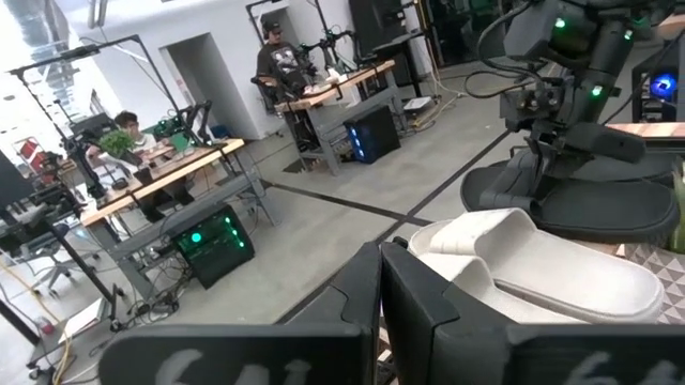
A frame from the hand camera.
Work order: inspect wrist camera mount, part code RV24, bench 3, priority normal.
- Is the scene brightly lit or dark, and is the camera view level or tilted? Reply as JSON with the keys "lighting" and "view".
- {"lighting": "bright", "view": "tilted"}
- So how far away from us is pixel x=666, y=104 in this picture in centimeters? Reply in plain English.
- Pixel x=666, y=104 is at a depth of 201 cm.
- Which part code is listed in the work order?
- RV24
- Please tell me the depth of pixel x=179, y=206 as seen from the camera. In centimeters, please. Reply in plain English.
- Pixel x=179, y=206 lies at roughly 279 cm from the camera.
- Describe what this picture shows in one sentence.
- A tilted view past black gripper fingers shows a pair of pale slide sandals in front of a robot arm, with two people at wooden-topped workbenches in a workshop-like room.
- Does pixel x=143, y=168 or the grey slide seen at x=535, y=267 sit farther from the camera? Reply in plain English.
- Of pixel x=143, y=168 and the grey slide seen at x=535, y=267, the one farther from the camera is pixel x=143, y=168.
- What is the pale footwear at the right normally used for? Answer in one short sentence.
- It is worn on the feet as easy slip-on shoes.
